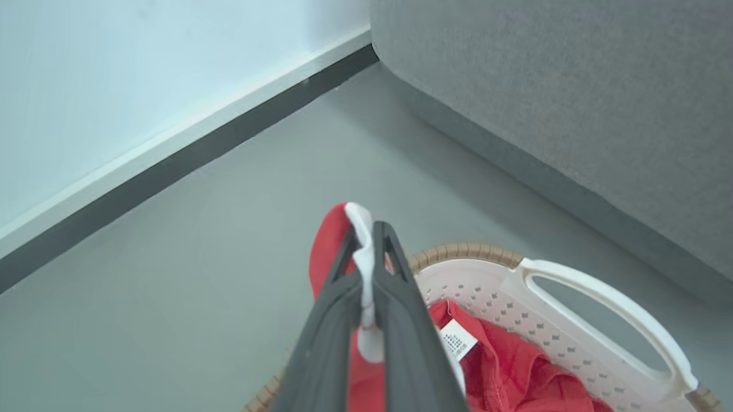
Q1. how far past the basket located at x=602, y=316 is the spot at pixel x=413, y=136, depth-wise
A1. The spot at pixel x=413, y=136 sits 151 millimetres further back.

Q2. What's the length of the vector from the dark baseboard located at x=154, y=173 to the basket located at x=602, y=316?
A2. Roughly 553 millimetres.

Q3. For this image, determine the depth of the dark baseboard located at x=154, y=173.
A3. The camera is 417 millimetres from the dark baseboard located at x=154, y=173.

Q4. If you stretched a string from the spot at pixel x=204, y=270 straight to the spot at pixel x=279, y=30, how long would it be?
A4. My estimate is 318 millimetres.

